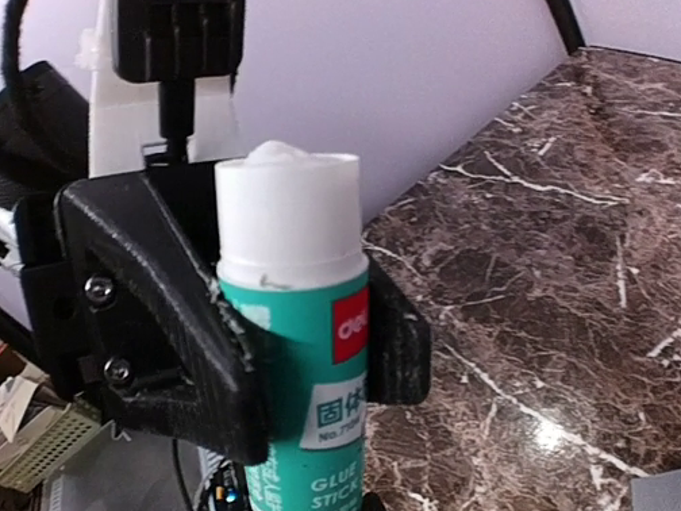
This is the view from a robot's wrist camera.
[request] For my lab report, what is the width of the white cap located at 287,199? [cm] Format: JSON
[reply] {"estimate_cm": 2.0}
